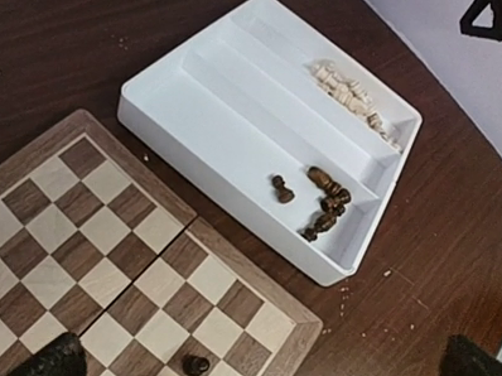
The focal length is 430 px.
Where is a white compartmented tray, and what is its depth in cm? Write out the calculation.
Pixel: (232, 109)
Edge pixels: (179, 46), (384, 210)
Apparent size = √((384 - 179)² + (210 - 46)²) = 263 px
Physical size ≈ 27.1 cm
Depth = focal length · physical size / apparent size = 430 · 27.1 / 263 = 44.3 cm
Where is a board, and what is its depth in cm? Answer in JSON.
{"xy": [70, 239], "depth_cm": 29.6}
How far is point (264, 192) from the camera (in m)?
0.415
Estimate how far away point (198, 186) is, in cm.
39.0
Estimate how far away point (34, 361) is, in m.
0.074
